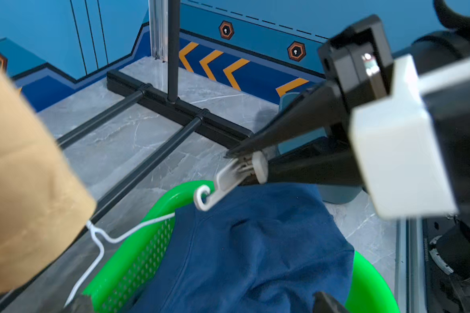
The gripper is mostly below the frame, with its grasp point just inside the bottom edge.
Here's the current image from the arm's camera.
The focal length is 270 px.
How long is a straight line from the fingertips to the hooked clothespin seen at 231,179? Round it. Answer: 0.09 m
